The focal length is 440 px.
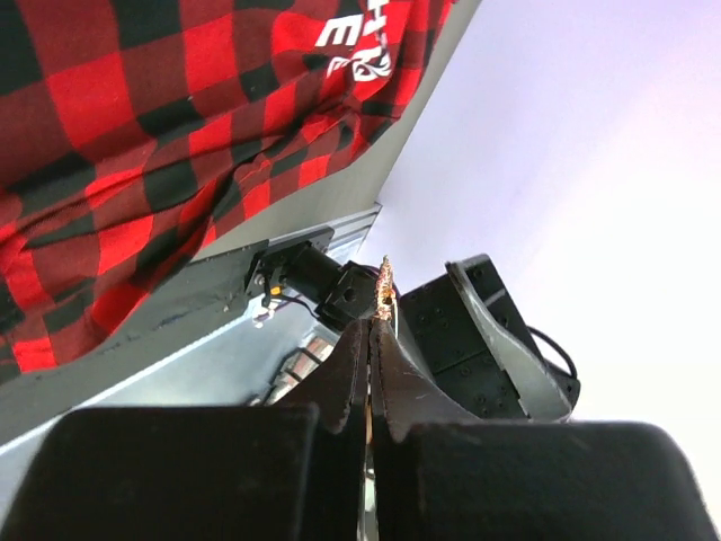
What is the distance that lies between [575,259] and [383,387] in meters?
0.74

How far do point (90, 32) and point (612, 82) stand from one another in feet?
2.29

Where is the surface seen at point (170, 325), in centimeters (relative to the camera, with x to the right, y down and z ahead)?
(-18.6, 5.1, 41.7)

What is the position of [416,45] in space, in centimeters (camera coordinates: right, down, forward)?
(5.4, -24.3, 47.2)

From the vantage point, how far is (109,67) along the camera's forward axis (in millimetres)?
220

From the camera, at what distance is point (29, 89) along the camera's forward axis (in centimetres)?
19.4

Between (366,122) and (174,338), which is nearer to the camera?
(174,338)

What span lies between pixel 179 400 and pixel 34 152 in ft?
1.32

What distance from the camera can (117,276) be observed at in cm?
30.8

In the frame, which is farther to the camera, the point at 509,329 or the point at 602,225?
the point at 602,225

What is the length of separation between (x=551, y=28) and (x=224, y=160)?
0.59 meters

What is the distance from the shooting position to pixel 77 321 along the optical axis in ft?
0.94

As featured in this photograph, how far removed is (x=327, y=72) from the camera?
401mm

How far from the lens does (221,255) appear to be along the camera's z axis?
43.6 centimetres

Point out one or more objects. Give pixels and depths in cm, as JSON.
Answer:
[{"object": "brooch", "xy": [386, 287], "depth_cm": 15.2}]

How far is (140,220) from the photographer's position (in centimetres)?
28.8

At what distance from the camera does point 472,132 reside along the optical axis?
74.8 centimetres

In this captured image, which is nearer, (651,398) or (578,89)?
(578,89)
